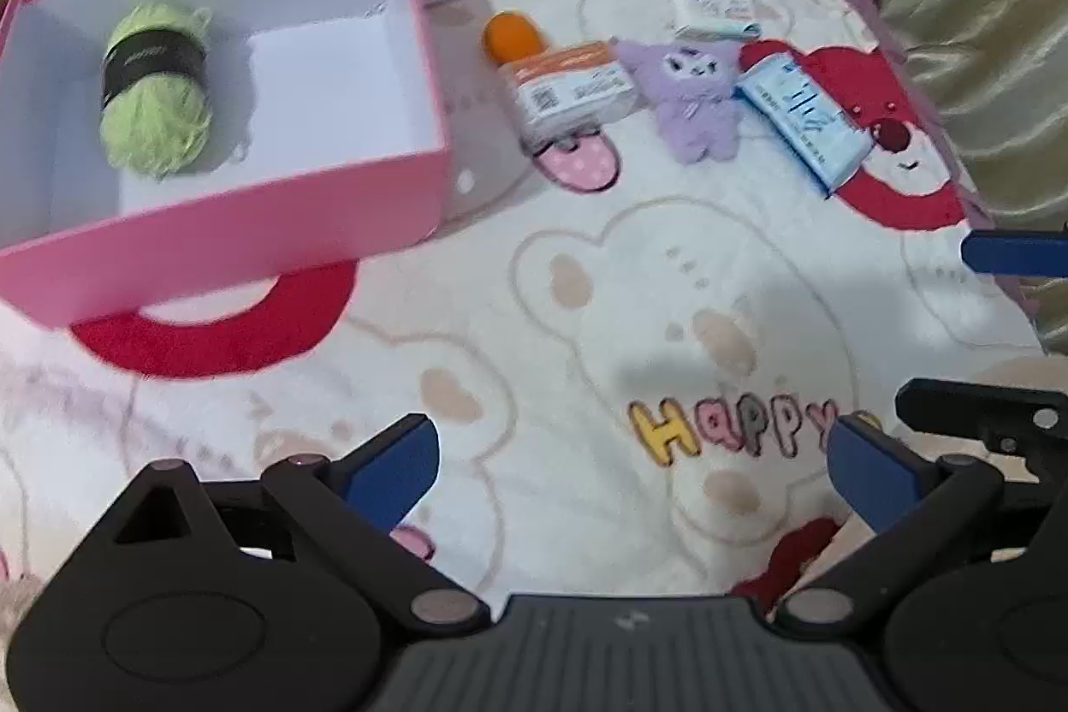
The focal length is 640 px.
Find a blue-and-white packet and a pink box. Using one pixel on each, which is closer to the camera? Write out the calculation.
Blue-and-white packet: at (780, 89), depth ≈ 50.4 cm
Pink box: at (318, 62), depth ≈ 41.1 cm
Comparison: 41.1 < 50.4
Closer to the camera: pink box
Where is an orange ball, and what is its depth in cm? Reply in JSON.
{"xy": [508, 35], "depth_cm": 43.3}
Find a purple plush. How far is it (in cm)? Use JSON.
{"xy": [685, 81], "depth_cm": 46.3}
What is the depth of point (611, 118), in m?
0.466
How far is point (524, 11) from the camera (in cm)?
48.2
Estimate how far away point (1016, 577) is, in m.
0.057
